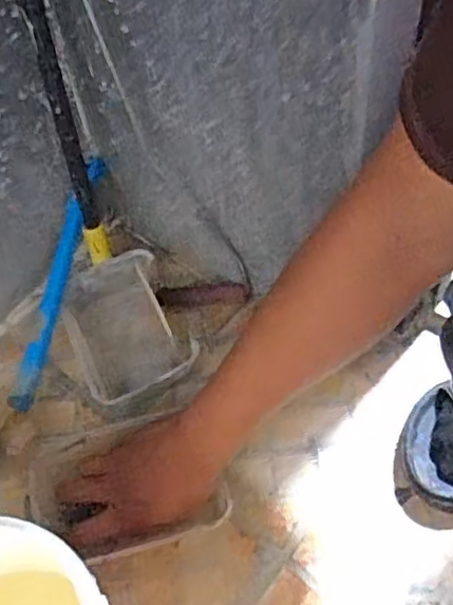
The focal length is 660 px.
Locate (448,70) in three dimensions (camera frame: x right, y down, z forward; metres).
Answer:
(0.103, -0.109, 0.307)

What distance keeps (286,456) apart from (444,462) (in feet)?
0.47

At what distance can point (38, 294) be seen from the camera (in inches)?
30.80

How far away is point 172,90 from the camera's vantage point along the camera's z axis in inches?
22.85

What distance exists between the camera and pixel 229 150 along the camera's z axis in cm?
59.1

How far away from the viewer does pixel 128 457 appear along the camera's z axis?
600 millimetres

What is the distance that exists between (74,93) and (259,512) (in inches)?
18.31

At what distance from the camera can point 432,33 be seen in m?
0.30

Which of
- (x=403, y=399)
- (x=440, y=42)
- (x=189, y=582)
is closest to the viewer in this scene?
(x=440, y=42)

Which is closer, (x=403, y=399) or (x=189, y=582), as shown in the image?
(x=189, y=582)

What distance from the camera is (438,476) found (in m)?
0.61

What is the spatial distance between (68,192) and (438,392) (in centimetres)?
45.0

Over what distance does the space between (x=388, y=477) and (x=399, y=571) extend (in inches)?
3.22

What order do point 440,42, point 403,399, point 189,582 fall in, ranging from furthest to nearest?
point 403,399 > point 189,582 > point 440,42

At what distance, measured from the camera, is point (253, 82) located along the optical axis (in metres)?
0.51

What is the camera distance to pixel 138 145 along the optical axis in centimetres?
68.6

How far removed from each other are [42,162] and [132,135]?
0.11 m

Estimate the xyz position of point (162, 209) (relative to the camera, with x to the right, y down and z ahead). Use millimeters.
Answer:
(-75, -108, 748)

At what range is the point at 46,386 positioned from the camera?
72.1 cm

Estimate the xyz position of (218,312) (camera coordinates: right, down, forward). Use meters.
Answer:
(-0.011, 0.009, 0.745)

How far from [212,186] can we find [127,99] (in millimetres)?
119
